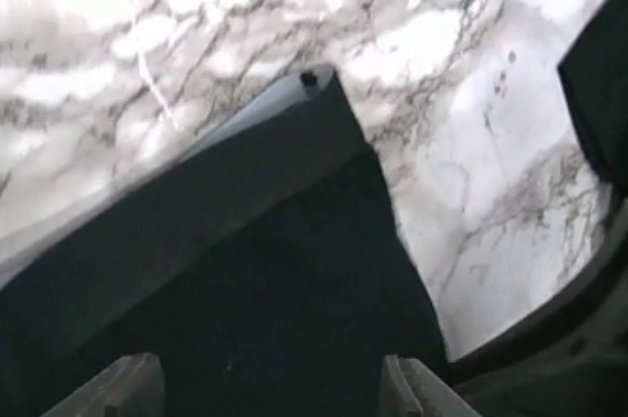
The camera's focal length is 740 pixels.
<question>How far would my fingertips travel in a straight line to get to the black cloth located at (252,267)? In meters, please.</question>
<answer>0.108 meters</answer>
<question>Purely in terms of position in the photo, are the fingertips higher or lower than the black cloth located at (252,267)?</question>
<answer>lower</answer>
